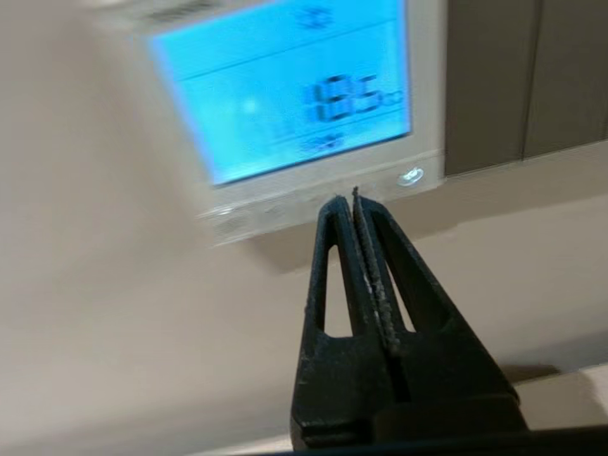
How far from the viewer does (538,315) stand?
25.3 cm

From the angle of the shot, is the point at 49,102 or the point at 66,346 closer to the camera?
the point at 49,102

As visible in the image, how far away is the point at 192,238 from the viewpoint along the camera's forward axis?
19.2 cm

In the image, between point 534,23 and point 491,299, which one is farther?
point 491,299

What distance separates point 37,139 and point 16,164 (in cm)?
1.6

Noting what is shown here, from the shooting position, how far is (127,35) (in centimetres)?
12.5

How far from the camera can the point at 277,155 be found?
14.9cm

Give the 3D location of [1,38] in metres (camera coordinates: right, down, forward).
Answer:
(-0.099, -0.062, 0.130)

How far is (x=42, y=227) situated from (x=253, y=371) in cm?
15.4

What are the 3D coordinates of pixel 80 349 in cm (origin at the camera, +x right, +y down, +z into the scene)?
(-13.3, 7.3, 23.8)

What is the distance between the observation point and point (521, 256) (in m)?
0.219

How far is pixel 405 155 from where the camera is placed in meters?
0.149

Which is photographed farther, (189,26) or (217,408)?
(217,408)

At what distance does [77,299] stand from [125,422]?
138 mm

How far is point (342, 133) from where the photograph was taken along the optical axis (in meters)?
0.145

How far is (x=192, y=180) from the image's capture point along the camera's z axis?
0.156 metres

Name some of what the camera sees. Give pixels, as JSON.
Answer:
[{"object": "panel", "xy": [296, 94]}]

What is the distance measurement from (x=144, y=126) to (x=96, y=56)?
28 mm
